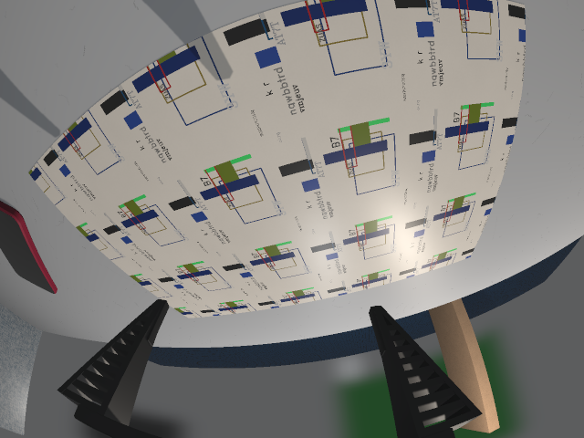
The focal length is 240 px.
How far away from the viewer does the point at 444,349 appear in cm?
138.5

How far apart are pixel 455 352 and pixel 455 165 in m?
1.727

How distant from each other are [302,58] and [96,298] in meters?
0.309

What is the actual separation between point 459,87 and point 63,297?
1.452 feet

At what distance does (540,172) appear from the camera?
11.7 cm

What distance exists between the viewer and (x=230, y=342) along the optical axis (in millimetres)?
303

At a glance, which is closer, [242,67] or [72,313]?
[242,67]

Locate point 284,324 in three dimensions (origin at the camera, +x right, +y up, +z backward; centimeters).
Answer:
(-0.9, -11.7, -25.4)

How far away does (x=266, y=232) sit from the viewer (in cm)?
14.3

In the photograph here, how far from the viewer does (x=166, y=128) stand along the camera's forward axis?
0.091 metres

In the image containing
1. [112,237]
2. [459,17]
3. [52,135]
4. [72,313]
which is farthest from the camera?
[72,313]

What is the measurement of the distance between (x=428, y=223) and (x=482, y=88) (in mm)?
94

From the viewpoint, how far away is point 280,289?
0.194 m

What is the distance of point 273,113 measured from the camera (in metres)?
0.092

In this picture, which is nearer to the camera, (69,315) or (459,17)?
(459,17)

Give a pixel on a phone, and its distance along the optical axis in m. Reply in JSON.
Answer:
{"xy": [24, 247], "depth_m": 0.129}

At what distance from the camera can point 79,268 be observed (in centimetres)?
16.6

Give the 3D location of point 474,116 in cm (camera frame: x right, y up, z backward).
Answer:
(9.3, 5.2, -9.2)
